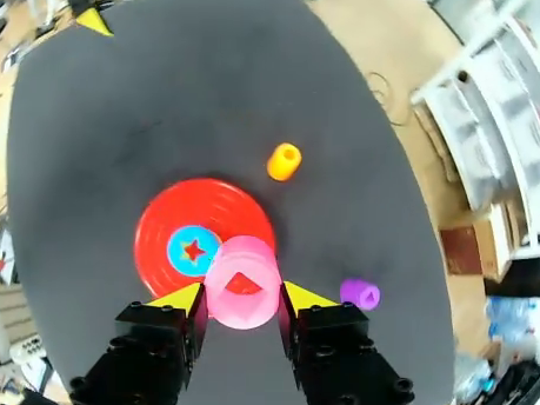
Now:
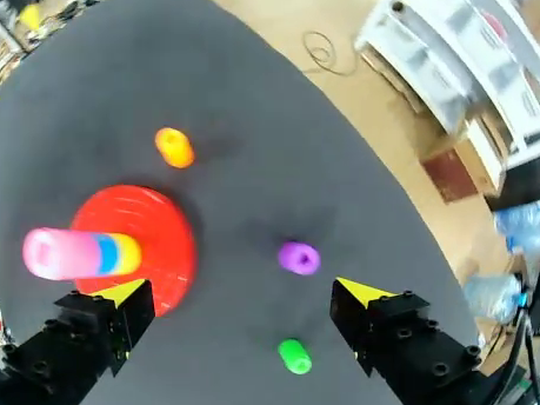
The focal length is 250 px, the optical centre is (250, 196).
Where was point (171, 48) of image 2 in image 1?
[287, 59]
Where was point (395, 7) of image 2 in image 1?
[460, 76]
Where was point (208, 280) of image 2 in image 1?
hidden
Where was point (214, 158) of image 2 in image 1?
[311, 183]
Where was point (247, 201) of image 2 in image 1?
[329, 231]
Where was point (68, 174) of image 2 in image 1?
[151, 145]
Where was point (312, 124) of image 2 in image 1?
[393, 179]
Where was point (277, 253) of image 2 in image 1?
[341, 284]
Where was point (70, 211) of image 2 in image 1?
[145, 188]
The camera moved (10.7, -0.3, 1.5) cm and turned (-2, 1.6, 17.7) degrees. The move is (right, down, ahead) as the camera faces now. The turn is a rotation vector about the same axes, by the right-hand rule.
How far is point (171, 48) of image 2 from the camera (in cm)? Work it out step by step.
Match in image 1: (287, 59)
Lens distortion: too large to triangulate
Depth ≈ 34.2 cm
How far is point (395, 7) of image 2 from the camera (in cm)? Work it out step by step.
Match in image 1: (460, 76)
Lens distortion: too large to triangulate
Depth ≈ 93.5 cm
